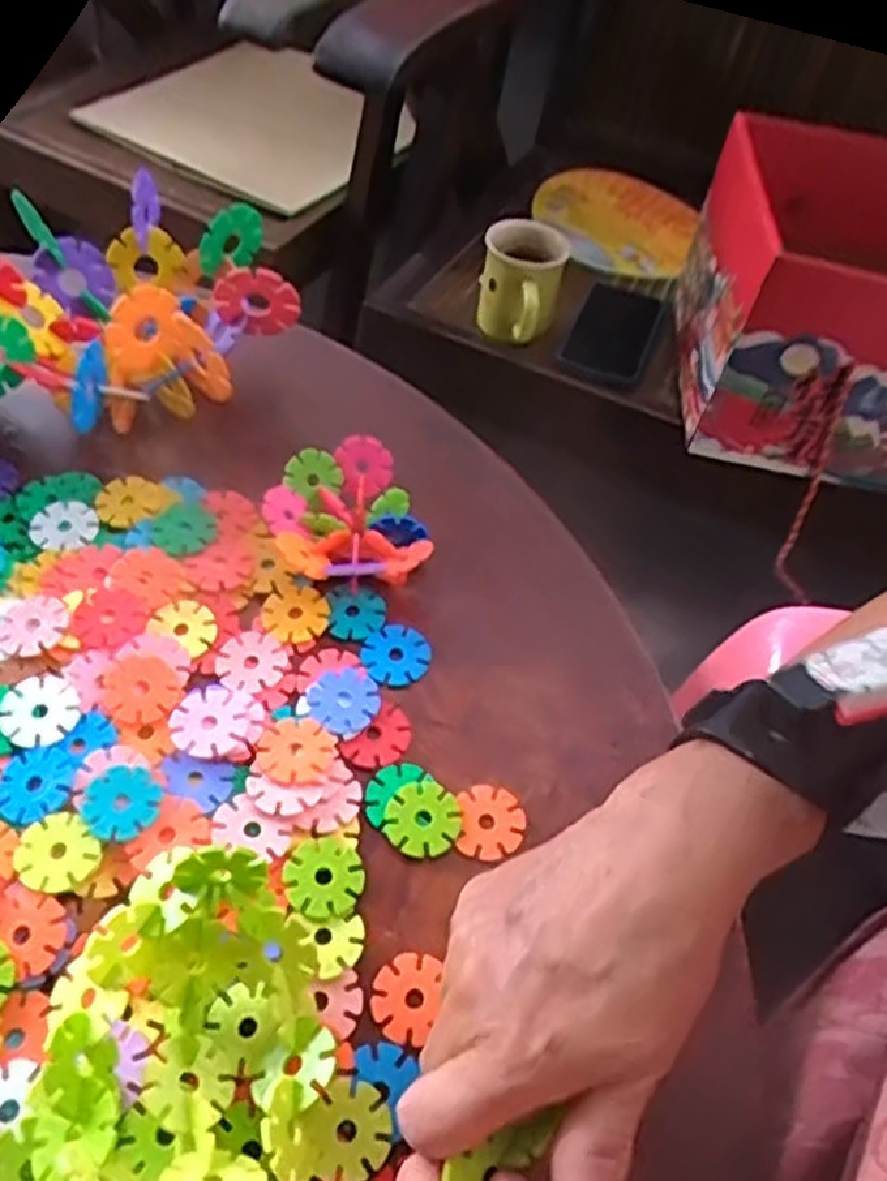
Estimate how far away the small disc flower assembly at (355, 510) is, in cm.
45.2
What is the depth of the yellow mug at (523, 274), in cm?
85.9
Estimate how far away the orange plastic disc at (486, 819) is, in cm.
38.5
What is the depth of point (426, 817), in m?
0.381
